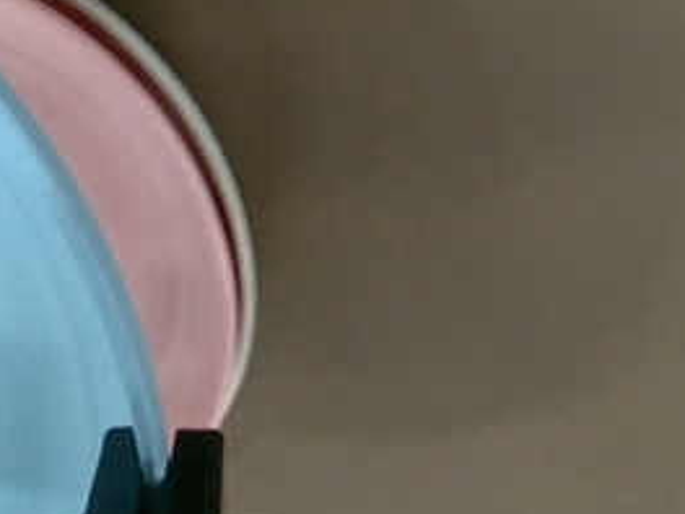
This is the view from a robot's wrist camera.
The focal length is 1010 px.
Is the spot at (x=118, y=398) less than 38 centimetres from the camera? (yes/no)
yes
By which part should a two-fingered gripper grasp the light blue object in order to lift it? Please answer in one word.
Rim
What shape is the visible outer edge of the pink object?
The visible outer edge of the pink object is a smooth, rounded curve.
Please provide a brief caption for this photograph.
Gripper beside overlapping coloured plates
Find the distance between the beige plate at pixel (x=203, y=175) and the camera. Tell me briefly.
26.0 centimetres or so.
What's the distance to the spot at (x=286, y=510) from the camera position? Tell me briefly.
34.8 centimetres, roughly.
